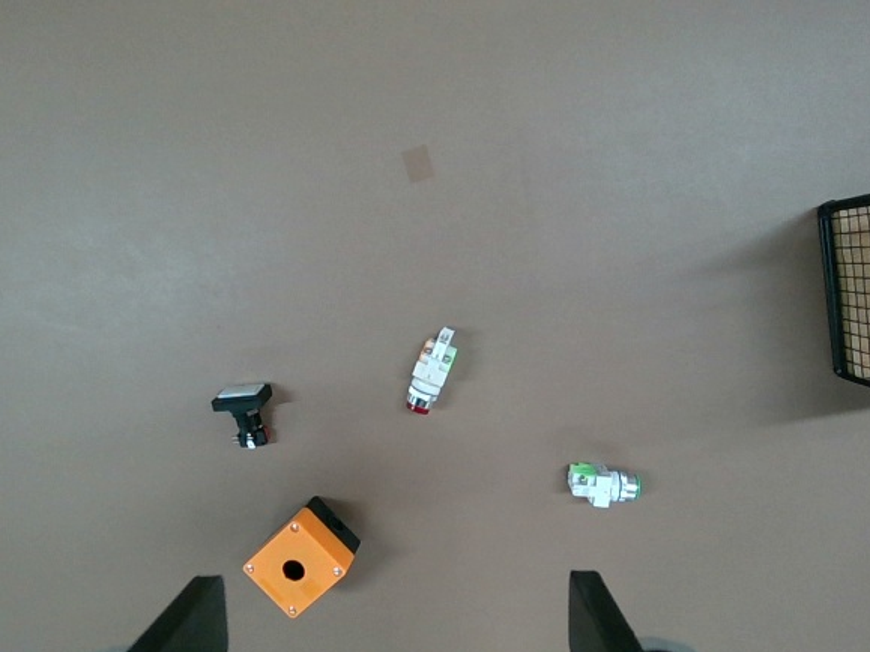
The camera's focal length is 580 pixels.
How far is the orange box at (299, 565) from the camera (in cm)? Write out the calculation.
Actual size: about 9.9 cm
Edge pixels: (267, 596), (343, 523)
Apparent size = sqrt((343 - 267)^2 + (596 - 523)^2) = 105 px
Distance from the camera = focal length * actual size / apparent size = 580 * 9.9 / 105 = 54.7 cm
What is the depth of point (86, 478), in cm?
63.1
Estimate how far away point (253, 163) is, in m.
0.55
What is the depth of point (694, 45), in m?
0.50
